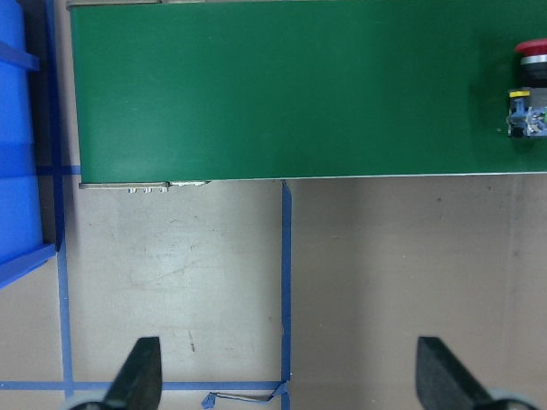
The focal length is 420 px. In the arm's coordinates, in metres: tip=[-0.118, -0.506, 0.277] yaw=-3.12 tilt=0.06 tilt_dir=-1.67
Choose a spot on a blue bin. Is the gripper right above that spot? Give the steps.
Blue bin: at (7, 249)
Spot straight below the gripper: (272, 232)
Error right in the image ≈ -0.240 m
Error up in the image ≈ 0.001 m
Image right, in the arm's axes = (cos(yaw), sin(yaw)) = (cos(-3.12), sin(-3.12)) = (-1.000, -0.022)
Image up, in the arm's axes = (-sin(yaw), cos(yaw)) = (0.022, -1.000)
Move = error right × image right + error up × image up = -0.240 × (-1.000, -0.022) + 0.001 × (0.022, -1.000) = (0.240, 0.004) m
Target = tip + move = (-0.118, -0.506) + (0.240, 0.004) = (0.122, -0.502) m
Distance to move = √(0.240² + 0.004²) = 0.240 m
Lined up (within 0.02 m)? 0.240 ≥ 0.02, so no
